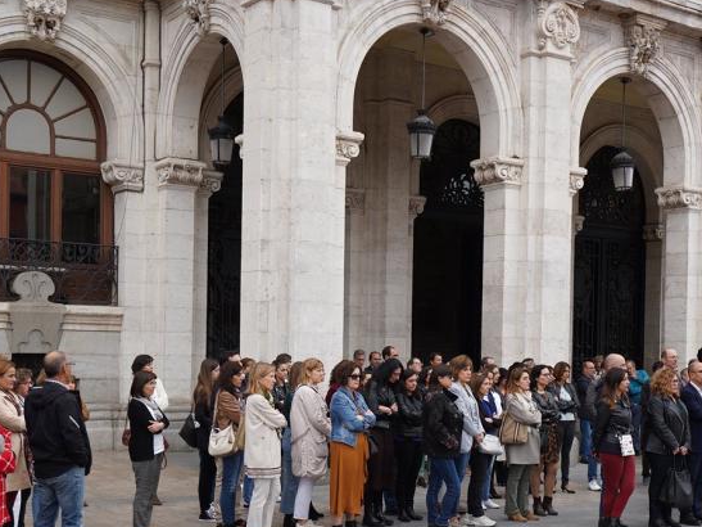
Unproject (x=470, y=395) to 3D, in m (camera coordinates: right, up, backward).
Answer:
(1.23, -1.36, -10.45)

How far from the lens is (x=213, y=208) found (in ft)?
59.9

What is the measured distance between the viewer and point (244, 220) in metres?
13.8

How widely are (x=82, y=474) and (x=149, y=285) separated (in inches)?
354

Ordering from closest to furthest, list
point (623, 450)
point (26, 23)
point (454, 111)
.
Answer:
1. point (623, 450)
2. point (26, 23)
3. point (454, 111)

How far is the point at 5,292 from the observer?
15854 mm

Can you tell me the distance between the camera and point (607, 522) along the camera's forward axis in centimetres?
1004

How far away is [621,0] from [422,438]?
944 cm

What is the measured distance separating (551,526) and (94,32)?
34.9 ft

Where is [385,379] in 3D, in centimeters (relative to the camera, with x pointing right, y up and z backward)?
(36, -122, -1065)

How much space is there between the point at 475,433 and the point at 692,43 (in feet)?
36.6

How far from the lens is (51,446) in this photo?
25.3 feet

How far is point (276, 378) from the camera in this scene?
1150 centimetres

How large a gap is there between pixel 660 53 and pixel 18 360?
39.0 ft

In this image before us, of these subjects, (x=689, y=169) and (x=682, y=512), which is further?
(x=689, y=169)

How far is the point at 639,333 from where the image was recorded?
2439cm

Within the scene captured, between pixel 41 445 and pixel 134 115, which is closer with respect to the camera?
pixel 41 445

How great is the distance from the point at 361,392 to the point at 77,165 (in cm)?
805

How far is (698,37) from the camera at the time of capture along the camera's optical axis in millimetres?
18339

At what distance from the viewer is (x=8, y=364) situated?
814 cm

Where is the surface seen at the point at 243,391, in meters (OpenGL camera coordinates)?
(-1.10, -1.30, -10.38)

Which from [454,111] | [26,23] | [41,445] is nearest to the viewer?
[41,445]
